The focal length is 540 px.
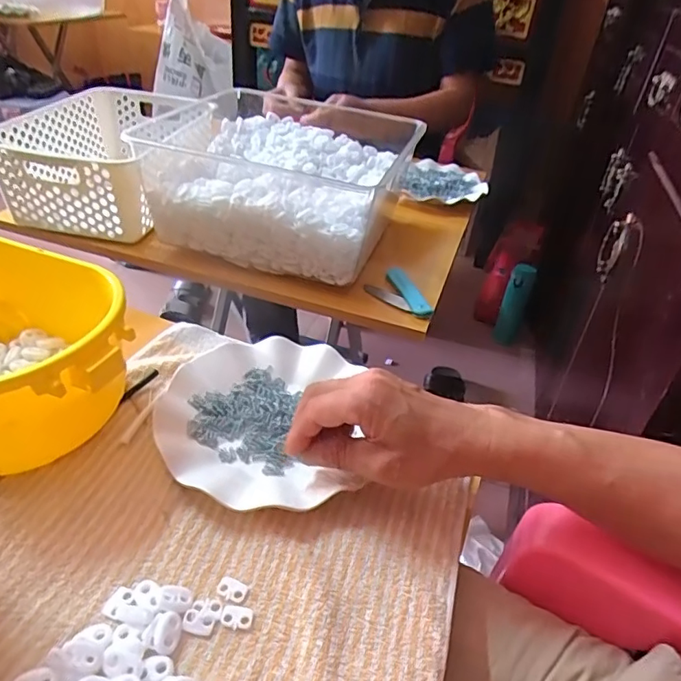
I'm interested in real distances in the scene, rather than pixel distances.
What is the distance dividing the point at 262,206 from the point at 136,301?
880 millimetres

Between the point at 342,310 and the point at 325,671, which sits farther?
the point at 342,310

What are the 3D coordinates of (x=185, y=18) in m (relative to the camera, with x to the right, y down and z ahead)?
(-0.534, -1.105, 1.854)

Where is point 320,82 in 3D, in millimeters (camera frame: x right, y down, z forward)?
(-44, -583, 1220)

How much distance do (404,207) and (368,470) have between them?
586mm

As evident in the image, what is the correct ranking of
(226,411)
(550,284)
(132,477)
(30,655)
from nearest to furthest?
1. (30,655)
2. (132,477)
3. (226,411)
4. (550,284)

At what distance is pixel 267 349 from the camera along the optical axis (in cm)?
50.5

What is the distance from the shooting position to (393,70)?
1.222 metres

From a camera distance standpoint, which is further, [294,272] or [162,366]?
[294,272]

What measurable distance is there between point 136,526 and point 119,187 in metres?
0.431

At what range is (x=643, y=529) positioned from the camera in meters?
0.357

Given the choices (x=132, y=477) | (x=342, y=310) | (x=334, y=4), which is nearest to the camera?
(x=132, y=477)

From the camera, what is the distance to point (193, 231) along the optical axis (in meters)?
0.640

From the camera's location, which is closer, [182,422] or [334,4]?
[182,422]

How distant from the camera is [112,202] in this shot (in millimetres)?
651

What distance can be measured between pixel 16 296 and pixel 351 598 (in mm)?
396

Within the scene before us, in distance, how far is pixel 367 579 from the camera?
0.353 m

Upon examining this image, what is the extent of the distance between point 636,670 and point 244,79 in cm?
185.2

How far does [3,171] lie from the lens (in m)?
0.652

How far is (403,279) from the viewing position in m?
0.660

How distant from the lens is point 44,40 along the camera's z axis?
7.269ft

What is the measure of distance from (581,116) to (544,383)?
67.9 cm

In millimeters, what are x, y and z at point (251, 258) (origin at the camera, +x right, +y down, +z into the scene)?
(-106, -98, 644)
